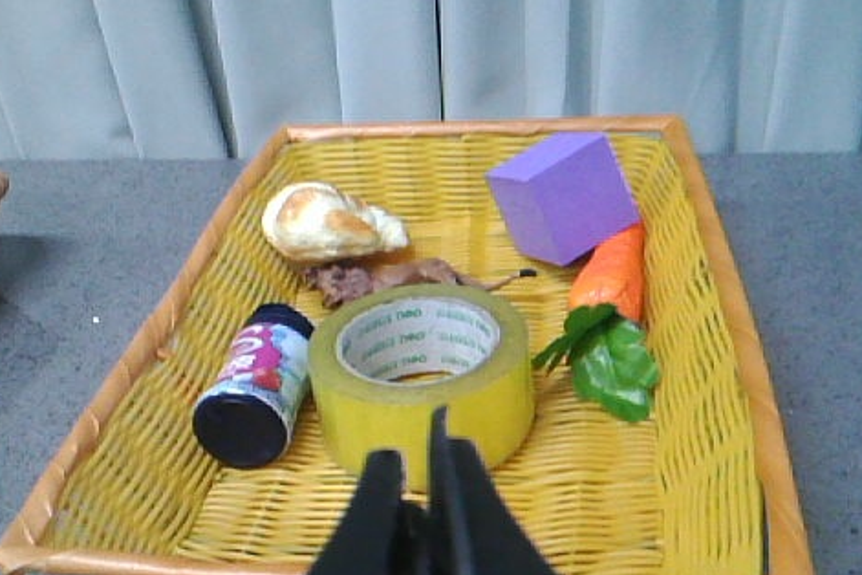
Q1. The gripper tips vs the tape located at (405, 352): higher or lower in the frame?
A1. lower

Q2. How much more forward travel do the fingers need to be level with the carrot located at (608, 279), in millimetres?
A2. 367mm

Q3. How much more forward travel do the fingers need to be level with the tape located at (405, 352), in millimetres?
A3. 349mm

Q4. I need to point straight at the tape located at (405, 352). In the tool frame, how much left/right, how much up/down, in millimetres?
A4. left: 6mm, down: 146mm

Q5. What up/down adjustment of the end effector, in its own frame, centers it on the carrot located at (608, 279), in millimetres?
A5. down: 109mm

